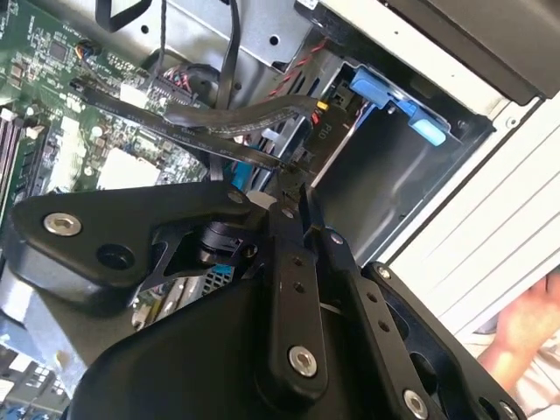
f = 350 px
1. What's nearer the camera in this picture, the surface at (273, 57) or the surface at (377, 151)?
surface at (273, 57)
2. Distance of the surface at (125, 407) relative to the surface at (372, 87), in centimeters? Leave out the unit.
13.5
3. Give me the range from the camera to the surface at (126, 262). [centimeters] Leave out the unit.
7.1
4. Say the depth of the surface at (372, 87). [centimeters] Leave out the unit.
14.2
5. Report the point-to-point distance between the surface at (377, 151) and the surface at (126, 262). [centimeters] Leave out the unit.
19.7
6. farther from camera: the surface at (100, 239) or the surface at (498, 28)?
surface at (498, 28)
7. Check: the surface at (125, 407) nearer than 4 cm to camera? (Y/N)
N
